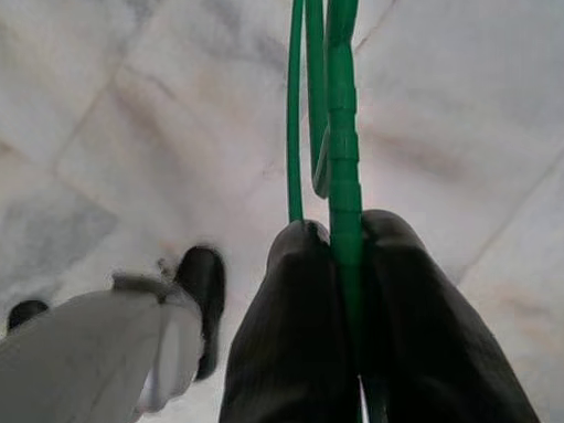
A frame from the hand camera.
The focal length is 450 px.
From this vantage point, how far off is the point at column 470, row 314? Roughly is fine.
The distance from the camera to the point at column 470, row 314 is 67mm.

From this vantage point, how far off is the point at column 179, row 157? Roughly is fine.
The distance from the camera to the point at column 179, row 157 is 666mm.

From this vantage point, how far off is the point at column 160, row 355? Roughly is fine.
The distance from the camera to the point at column 160, row 355 is 339mm.

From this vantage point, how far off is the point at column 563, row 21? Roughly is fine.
The distance from the camera to the point at column 563, row 21 is 655mm.

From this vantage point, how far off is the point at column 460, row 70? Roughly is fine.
The distance from the camera to the point at column 460, row 70 is 658mm.

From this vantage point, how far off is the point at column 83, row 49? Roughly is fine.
The distance from the camera to the point at column 83, row 49 is 666mm.

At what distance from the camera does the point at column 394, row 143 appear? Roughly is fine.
In camera coordinates, the point at column 394, row 143 has a depth of 662mm.

